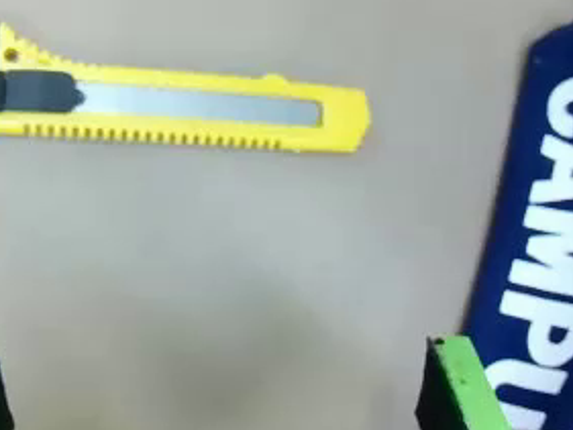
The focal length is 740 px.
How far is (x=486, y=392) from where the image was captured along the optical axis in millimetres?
124

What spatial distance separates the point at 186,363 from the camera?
9.62 inches

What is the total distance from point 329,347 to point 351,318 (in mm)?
13

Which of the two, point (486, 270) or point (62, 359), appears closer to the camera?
point (62, 359)

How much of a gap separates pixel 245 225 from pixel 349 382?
0.221 ft

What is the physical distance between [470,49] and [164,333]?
15.7 cm

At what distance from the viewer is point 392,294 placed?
265 millimetres

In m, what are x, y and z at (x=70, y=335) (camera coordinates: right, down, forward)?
(-0.070, 0.040, 0.235)

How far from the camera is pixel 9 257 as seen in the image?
23.0cm

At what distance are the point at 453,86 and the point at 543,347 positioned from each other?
102mm

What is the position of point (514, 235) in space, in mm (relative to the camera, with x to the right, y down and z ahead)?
(84, 8, 264)

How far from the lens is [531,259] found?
25.8 cm

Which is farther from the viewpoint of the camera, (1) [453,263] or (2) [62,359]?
(1) [453,263]

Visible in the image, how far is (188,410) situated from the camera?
0.800 feet

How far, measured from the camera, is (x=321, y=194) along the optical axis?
0.852ft

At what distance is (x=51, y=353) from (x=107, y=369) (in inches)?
0.75

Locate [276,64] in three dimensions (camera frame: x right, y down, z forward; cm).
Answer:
(-0.3, -5.3, 25.8)

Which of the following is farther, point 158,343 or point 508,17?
point 508,17

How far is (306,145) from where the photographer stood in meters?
0.252

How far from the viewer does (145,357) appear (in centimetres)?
24.1

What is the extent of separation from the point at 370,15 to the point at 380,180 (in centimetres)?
6.1
